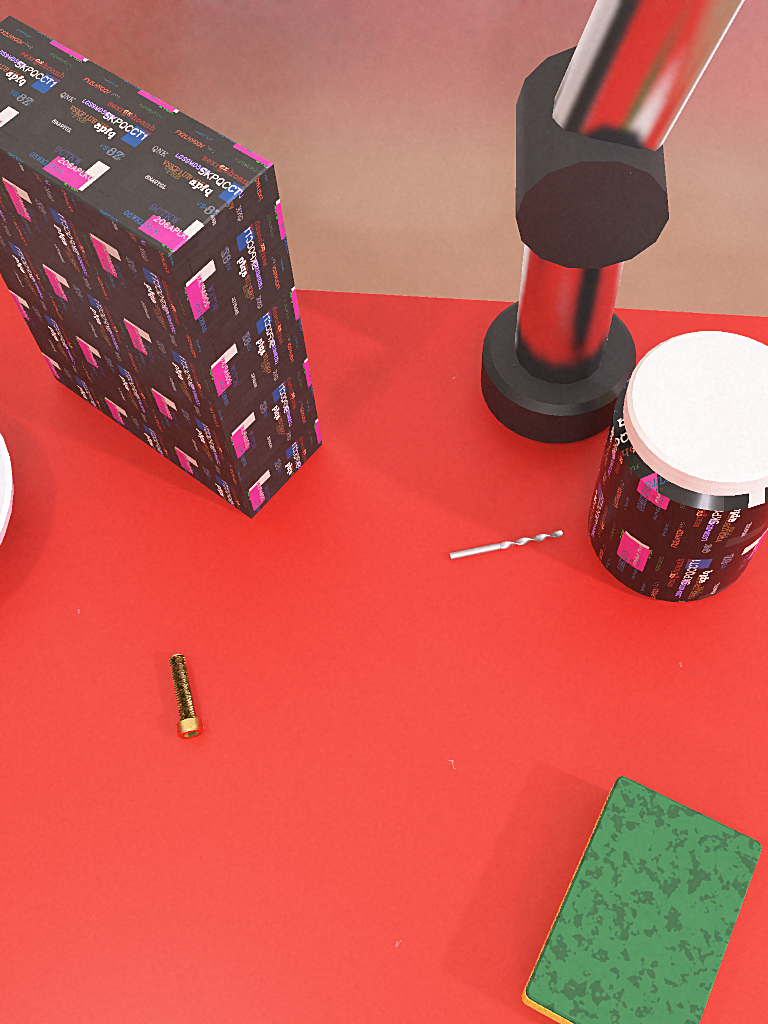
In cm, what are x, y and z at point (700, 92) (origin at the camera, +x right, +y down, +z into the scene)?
(18.3, -24.3, 62.9)

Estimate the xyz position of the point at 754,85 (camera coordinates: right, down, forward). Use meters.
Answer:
(0.212, -0.244, 0.621)

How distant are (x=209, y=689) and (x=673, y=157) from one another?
42.9 centimetres

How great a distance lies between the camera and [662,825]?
463 mm

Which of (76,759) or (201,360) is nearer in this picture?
(201,360)

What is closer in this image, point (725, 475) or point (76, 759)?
point (725, 475)

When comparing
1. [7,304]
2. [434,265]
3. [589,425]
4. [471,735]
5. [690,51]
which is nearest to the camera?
[690,51]

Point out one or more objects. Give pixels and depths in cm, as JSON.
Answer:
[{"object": "sponge", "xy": [643, 915], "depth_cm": 44.5}, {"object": "jar", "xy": [685, 468], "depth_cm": 44.5}]

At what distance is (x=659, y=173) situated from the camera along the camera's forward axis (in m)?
0.44

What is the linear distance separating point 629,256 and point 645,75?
0.09 m

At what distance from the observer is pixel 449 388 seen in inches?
24.17

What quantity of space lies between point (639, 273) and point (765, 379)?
12.74 inches

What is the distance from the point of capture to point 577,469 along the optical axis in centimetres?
58.5

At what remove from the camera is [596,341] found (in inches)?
21.44

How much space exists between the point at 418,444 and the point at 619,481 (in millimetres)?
143

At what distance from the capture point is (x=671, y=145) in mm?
665

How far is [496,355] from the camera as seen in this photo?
580 mm

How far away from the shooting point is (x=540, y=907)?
1.567 feet
